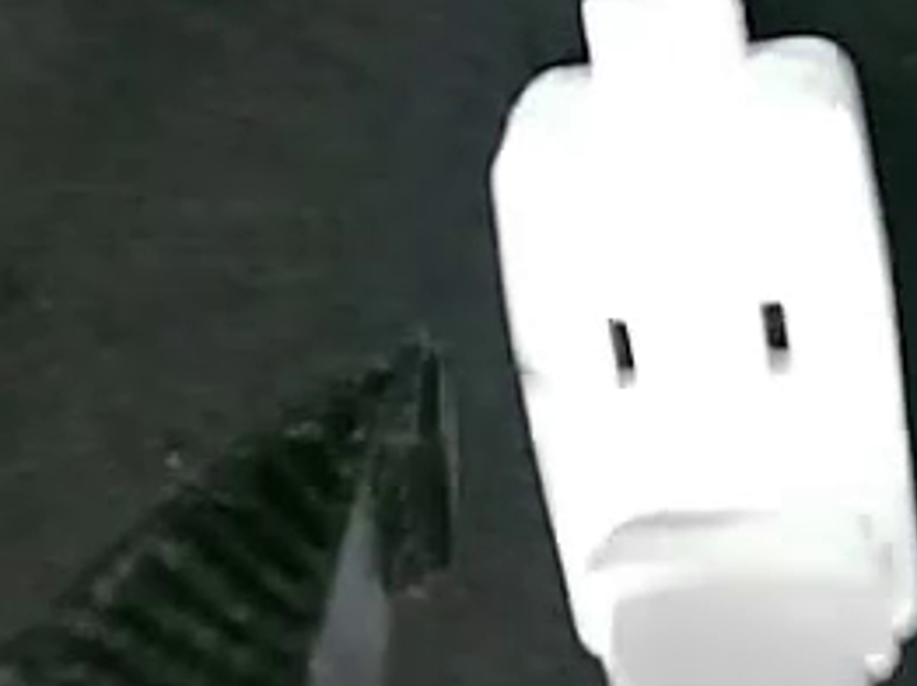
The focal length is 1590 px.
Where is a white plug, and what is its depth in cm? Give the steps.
Pixel: (687, 180)
Edges: (559, 536), (912, 482)
Apparent size = √((912 - 559)² + (536 - 482)²) = 357 px
Real size ≈ 2.8 cm
Depth = focal length × real size / apparent size = 1590 × 2.8 / 357 = 12.5 cm
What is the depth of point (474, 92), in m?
0.129
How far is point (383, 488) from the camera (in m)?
0.114
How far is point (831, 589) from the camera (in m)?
0.119
